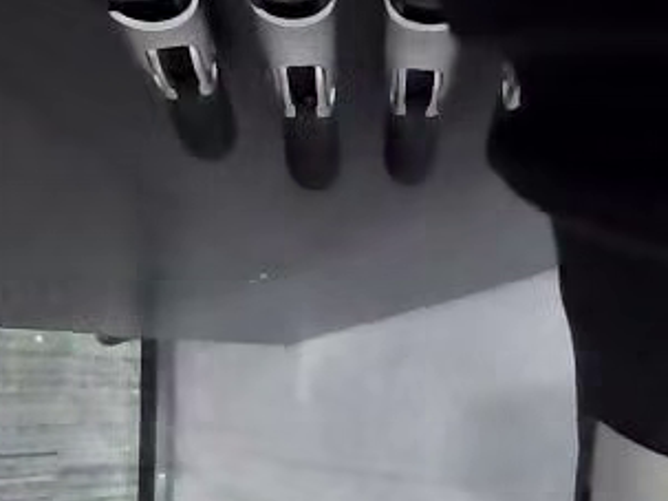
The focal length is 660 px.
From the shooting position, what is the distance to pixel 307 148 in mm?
163

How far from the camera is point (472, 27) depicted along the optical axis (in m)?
0.076

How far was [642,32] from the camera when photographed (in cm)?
5.6

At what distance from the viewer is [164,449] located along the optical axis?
2.597ft

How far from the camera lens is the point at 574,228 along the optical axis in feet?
0.232

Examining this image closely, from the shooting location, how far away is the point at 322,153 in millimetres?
165

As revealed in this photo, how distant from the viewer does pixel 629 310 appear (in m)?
0.071

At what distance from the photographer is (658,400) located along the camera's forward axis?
0.236ft

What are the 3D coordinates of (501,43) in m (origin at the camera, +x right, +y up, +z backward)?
(0.018, 0.023, -0.072)

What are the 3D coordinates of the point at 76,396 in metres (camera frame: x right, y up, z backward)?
(-0.266, -0.154, -0.754)

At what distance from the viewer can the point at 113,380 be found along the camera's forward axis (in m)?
0.778

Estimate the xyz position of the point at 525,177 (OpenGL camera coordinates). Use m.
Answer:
(0.022, 0.008, -0.074)

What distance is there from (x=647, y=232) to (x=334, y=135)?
0.099 m
